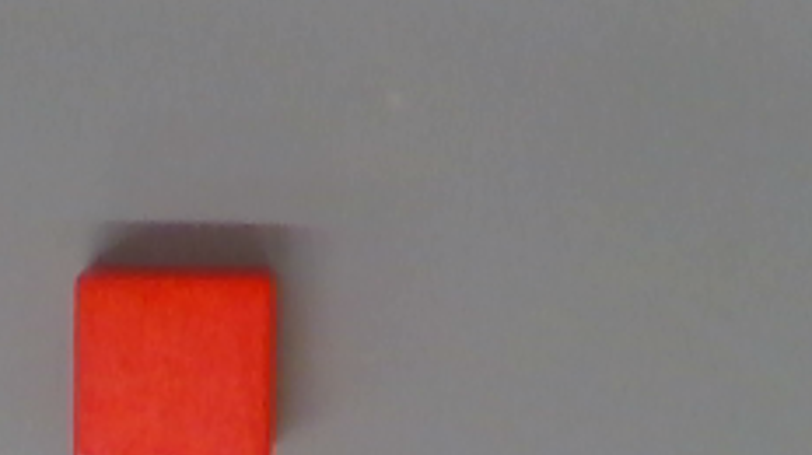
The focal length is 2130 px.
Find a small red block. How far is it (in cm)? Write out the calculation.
Position in the image: (176, 341)
Edges: (75, 369), (274, 369)
Size in pixels = 274 - 75 = 199 px
Actual size ≈ 4.4 cm
Distance = focal length × actual size / size in pixels = 2130 × 4.4 / 199 = 47.1 cm
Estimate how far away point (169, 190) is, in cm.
49.6
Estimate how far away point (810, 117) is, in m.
0.494
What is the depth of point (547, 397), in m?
0.498
